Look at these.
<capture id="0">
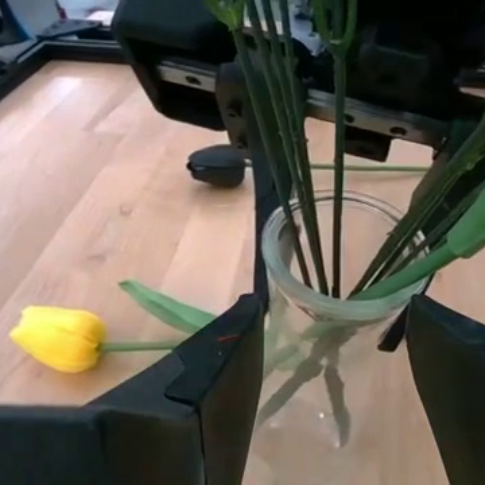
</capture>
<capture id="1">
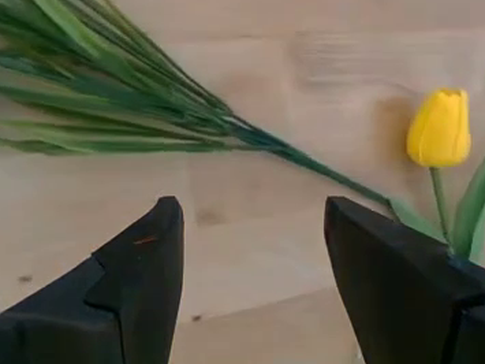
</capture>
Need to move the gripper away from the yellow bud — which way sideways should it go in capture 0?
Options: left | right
right
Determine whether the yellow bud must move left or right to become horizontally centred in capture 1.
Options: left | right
left
